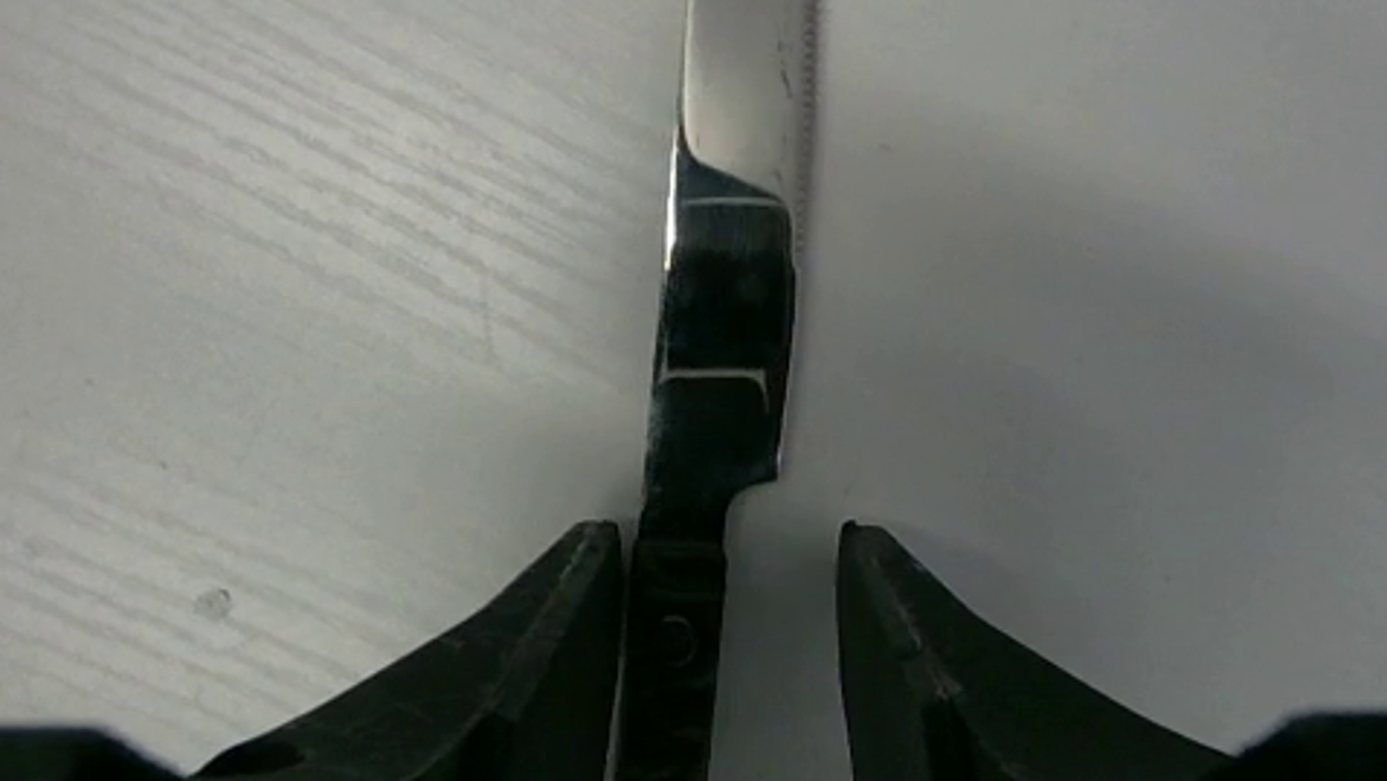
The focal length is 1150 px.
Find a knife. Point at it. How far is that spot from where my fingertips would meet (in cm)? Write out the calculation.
Where the fingertips would meet: pixel (724, 545), depth: about 14.9 cm
Knife: pixel (750, 39), depth: about 14.7 cm
Ahead = object depth - fingertip depth = 14.7 - 14.9 = -0.2 cm
Right of the fingertips: about 0.3 cm
Down from the fingertips: about -6.5 cm
Total distance = sqrt(ahead^2 + right^2 + down^2) = sqrt((-0.2)^2 + 0.3^2 + (-6.5)^2) = 6.5 cm
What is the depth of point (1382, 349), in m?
0.156
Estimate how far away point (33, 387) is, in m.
0.149
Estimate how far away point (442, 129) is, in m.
0.148
